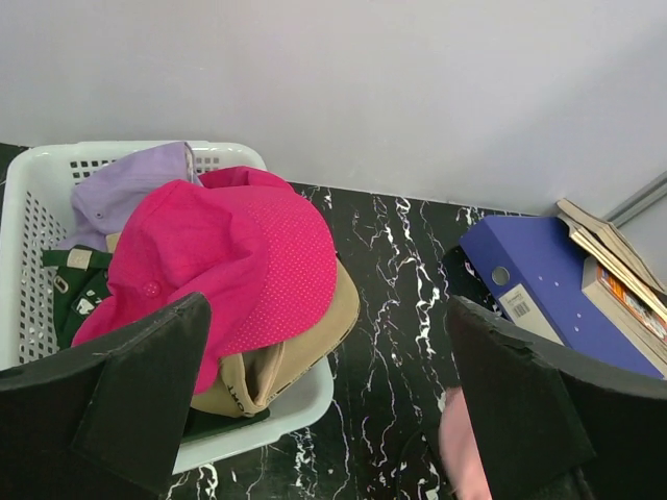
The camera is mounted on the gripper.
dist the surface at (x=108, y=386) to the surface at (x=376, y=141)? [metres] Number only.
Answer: 0.555
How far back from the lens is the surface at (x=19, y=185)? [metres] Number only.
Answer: 0.396
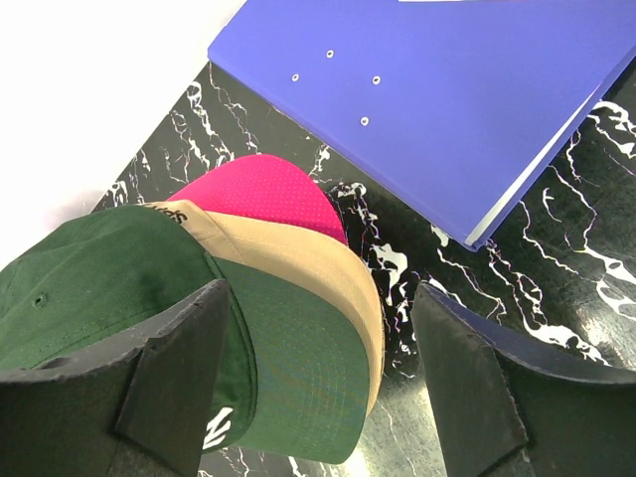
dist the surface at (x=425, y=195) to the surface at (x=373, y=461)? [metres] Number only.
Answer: 0.259
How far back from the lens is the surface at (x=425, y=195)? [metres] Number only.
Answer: 0.267
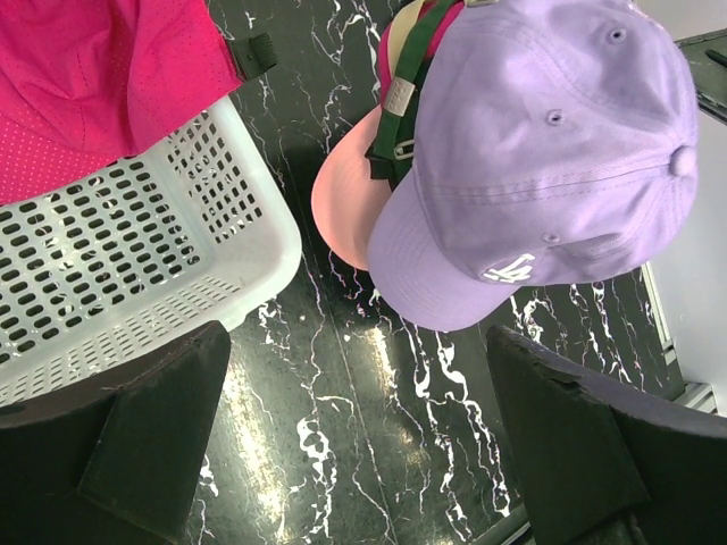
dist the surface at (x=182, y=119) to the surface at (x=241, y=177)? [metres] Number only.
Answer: 0.050
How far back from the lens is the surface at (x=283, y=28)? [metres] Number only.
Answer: 0.427
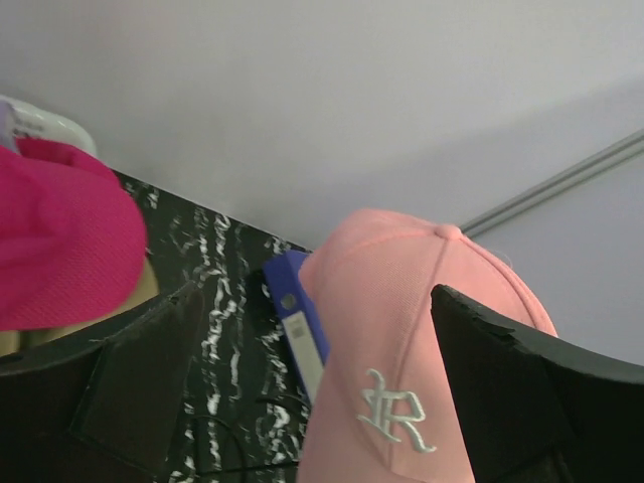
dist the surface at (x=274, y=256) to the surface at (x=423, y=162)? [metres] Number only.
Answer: 0.339
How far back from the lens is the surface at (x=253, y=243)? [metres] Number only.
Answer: 0.770
